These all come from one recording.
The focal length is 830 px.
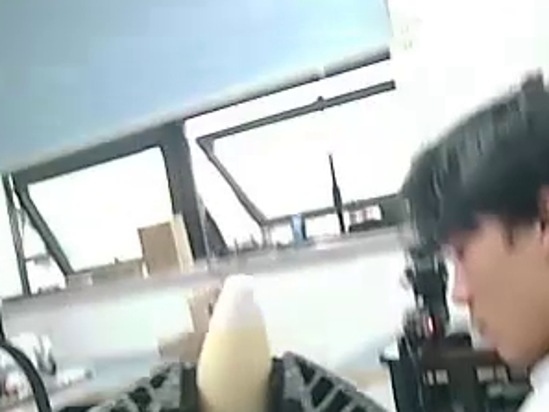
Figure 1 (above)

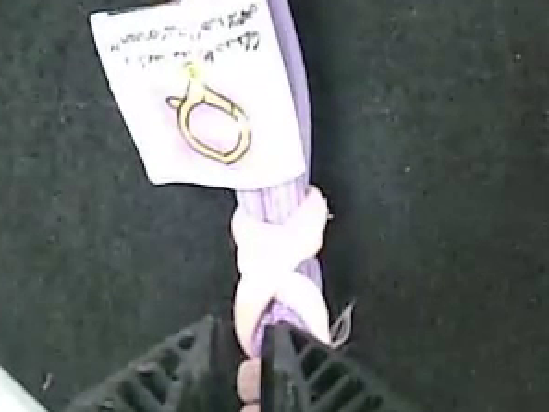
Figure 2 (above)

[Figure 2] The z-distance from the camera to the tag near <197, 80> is 13cm.
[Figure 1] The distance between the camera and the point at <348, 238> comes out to 242cm.
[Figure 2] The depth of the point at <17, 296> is 14cm.
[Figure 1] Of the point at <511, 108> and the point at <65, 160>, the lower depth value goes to the point at <511, 108>.
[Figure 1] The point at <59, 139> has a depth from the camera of 299cm.
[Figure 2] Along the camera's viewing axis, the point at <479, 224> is 14cm out.
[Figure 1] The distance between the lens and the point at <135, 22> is 274cm.
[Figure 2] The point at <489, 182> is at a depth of 14cm.
